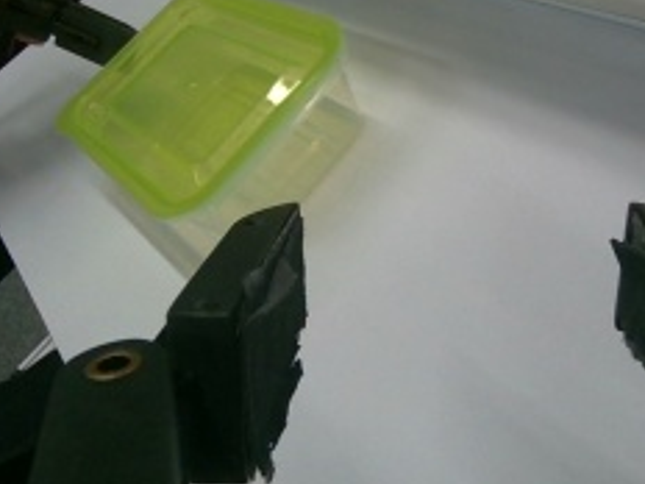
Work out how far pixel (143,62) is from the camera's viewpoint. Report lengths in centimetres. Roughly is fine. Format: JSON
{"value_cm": 31}

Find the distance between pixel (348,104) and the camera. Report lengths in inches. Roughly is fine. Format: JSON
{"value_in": 12}

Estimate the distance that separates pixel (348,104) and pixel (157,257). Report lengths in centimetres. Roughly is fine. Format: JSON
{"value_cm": 12}

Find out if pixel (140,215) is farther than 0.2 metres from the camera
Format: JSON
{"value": true}

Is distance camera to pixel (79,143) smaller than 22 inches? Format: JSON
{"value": true}

